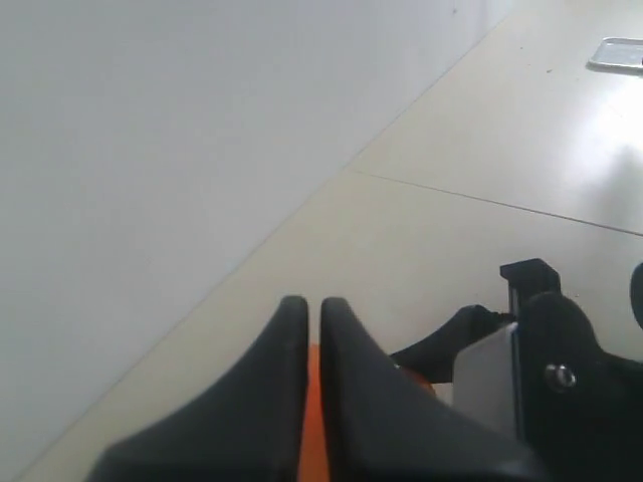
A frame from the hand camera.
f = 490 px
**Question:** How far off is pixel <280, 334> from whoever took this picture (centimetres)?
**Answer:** I'd estimate 9.1 centimetres.

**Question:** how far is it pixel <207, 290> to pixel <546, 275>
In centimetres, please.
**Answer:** Somewhere around 38.7 centimetres.

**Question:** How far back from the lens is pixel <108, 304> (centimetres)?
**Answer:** 45.2 centimetres, roughly.

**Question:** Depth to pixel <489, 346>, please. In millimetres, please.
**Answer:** Somewhere near 185 millimetres.

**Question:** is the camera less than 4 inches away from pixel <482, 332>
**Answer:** no

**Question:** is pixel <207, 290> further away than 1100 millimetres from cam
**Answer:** no

